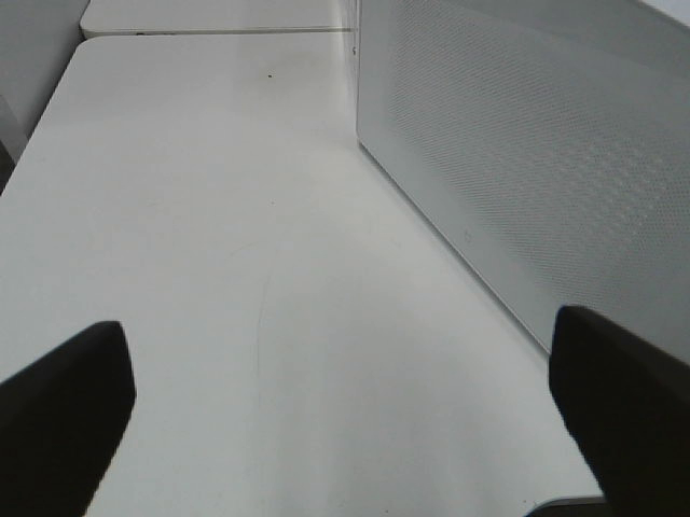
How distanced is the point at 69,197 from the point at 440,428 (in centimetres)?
39.7

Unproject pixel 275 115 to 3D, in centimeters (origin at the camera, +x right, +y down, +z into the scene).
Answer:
(-7.6, -13.4, 59.9)

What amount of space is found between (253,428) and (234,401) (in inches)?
0.98

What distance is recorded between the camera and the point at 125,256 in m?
0.466

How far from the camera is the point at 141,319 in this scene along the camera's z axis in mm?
425

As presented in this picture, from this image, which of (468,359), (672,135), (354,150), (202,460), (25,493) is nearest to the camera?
(25,493)

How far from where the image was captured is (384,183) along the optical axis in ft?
1.732

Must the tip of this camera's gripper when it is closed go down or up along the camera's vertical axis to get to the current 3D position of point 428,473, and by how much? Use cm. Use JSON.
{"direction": "down", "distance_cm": 12.3}

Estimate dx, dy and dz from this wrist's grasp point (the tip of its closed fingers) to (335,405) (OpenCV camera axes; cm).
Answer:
(-0.5, 8.9, 25.7)

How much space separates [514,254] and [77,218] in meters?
0.387

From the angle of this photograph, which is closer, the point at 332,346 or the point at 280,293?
the point at 332,346

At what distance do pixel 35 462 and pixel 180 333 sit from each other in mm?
341

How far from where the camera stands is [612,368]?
0.098 meters

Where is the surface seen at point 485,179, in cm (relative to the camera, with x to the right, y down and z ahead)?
(10.3, -4.0, 38.5)

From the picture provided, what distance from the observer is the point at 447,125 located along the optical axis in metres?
0.403

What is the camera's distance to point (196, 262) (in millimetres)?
462

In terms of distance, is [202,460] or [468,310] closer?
[202,460]

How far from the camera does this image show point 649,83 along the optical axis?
24.7 centimetres

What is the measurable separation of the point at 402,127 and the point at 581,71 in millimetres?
200

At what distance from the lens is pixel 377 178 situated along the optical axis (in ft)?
1.746

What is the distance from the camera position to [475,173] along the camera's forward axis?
0.394 metres

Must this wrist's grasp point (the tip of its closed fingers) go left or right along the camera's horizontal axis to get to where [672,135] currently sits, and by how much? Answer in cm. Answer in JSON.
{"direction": "right", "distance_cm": 15.1}

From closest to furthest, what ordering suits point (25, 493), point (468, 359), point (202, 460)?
point (25, 493) → point (202, 460) → point (468, 359)

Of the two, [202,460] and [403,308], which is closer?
[202,460]

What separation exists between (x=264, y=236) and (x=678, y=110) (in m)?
0.332

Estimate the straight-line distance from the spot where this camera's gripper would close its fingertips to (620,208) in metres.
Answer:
0.229

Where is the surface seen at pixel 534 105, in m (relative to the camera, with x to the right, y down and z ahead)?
(0.113, -0.077, 0.317)
